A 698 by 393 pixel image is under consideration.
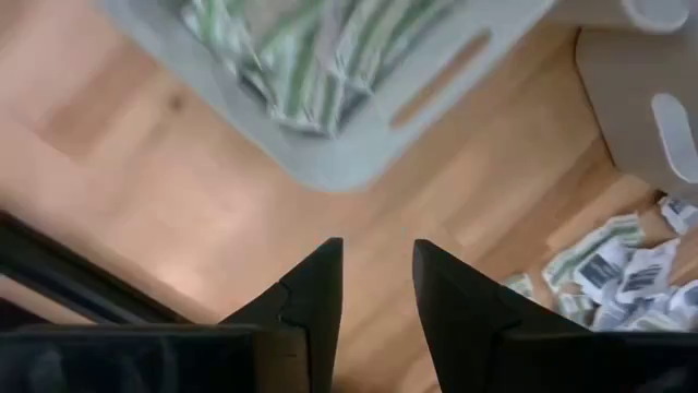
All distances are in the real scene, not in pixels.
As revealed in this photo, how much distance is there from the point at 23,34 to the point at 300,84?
0.457 ft

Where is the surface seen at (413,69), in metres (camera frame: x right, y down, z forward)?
(0.028, -0.059, 0.159)

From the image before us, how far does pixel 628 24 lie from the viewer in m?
0.139

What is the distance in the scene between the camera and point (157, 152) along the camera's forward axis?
20.1cm

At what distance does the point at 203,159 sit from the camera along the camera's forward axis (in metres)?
0.206

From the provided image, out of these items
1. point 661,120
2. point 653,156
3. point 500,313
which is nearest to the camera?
point 500,313

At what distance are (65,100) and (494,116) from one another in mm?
245

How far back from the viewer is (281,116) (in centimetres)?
16.3

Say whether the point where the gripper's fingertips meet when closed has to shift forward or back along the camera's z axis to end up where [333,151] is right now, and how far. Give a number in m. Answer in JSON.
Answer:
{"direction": "forward", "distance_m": 0.039}

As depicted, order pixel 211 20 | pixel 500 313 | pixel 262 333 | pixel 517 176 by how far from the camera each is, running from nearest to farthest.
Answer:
pixel 262 333
pixel 500 313
pixel 211 20
pixel 517 176

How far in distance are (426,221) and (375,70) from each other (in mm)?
118

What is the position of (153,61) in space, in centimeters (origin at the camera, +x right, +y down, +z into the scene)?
(-10.4, -7.2, 18.4)

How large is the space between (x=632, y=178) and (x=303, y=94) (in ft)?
0.829

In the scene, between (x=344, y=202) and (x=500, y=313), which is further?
(x=344, y=202)

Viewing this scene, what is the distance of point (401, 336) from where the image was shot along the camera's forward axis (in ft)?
0.927

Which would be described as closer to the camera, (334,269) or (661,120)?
(334,269)

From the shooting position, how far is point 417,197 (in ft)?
0.781

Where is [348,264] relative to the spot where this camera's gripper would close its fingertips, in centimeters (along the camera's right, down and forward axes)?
(-1.2, 2.7, 14.0)

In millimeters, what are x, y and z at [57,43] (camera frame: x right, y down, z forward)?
(-146, -77, 174)

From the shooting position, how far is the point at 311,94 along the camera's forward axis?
0.164 metres

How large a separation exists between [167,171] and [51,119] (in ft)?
0.201

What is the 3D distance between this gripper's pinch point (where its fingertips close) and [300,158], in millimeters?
52

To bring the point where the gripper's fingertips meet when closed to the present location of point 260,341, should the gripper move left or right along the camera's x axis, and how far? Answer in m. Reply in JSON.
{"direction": "left", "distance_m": 0.019}

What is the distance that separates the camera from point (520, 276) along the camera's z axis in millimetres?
279

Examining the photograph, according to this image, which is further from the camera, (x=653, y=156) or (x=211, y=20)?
(x=653, y=156)

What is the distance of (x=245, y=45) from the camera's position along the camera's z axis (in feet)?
0.501

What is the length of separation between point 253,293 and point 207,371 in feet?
0.730
